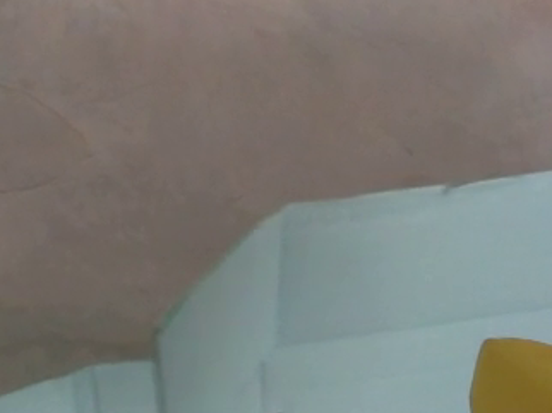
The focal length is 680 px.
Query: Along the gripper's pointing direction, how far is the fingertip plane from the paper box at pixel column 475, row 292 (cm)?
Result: 6 cm
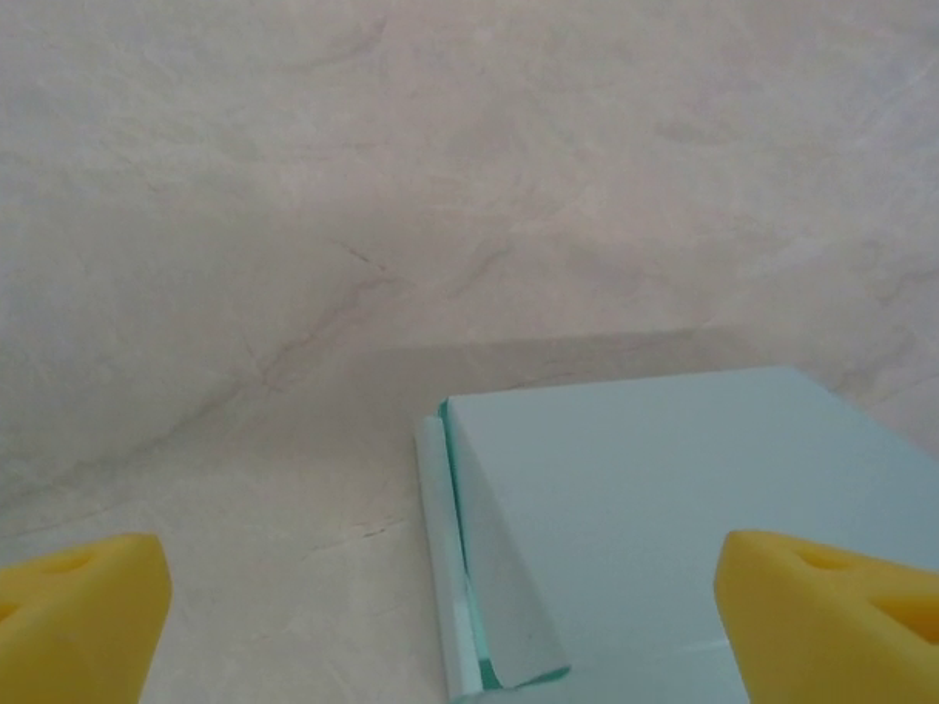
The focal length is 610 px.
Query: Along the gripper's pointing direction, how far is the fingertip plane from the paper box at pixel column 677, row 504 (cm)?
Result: 7 cm
